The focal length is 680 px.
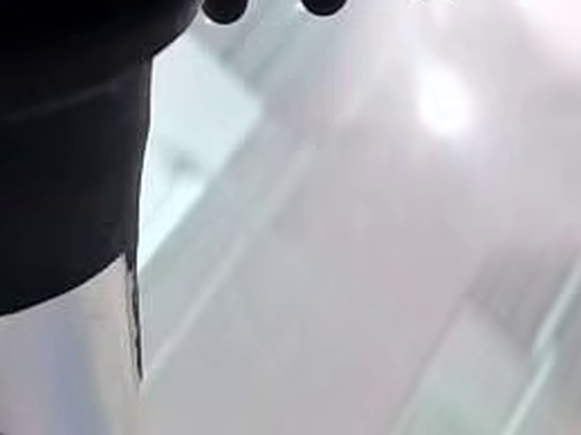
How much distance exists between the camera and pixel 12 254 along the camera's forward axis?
0.206ft

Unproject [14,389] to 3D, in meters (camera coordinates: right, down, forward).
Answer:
(-0.029, 0.018, 0.070)

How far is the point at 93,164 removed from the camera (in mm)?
62

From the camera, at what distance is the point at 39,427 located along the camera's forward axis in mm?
73

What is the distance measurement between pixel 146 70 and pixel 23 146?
0.015 meters

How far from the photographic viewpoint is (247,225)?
0.917m

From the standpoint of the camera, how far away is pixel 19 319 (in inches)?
2.67

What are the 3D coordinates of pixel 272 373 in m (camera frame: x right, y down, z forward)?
(-0.025, 0.198, 0.902)

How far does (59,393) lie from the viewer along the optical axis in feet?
0.241

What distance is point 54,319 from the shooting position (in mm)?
70

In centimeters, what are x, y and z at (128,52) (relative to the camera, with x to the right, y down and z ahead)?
(-1.4, -1.4, 5.7)

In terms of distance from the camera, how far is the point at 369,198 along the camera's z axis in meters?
0.967

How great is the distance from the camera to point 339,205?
95.5 centimetres
